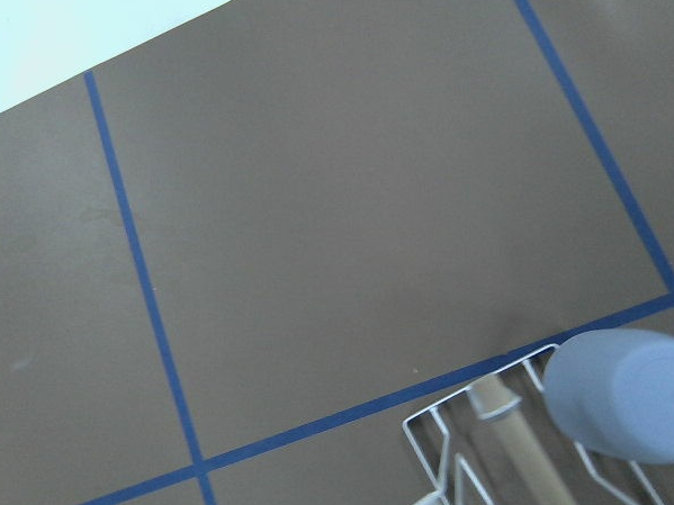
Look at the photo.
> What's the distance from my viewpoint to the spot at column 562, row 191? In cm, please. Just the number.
40.9
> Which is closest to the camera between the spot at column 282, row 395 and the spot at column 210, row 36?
spot at column 282, row 395
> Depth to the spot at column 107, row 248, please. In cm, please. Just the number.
48.7
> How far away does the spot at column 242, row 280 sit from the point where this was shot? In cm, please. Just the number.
45.4
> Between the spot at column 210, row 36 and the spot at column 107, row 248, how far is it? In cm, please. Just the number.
22.2
